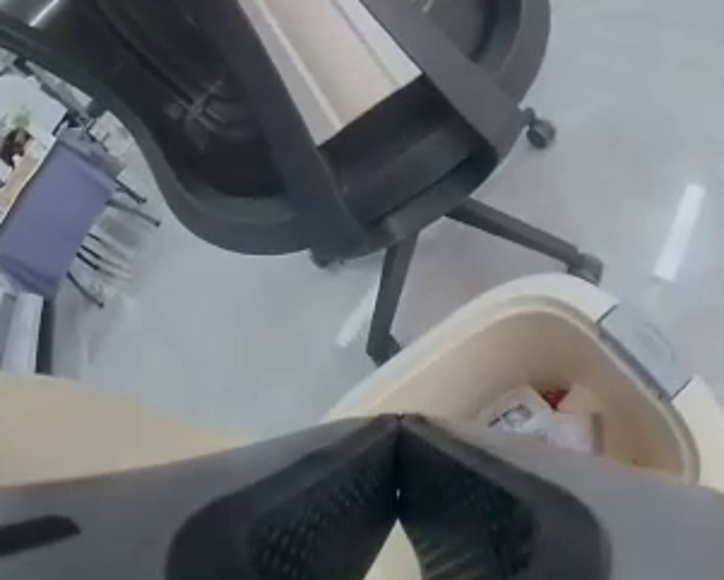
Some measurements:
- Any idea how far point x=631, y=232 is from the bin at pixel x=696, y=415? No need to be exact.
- 57 cm.
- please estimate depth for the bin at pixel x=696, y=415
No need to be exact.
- 15 cm.
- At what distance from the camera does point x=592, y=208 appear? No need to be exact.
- 64 cm.
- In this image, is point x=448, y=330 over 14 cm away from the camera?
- Yes.
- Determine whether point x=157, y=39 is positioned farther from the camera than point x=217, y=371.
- No.
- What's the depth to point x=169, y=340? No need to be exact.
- 135 cm.
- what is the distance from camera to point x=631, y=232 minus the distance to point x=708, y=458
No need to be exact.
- 44 cm.
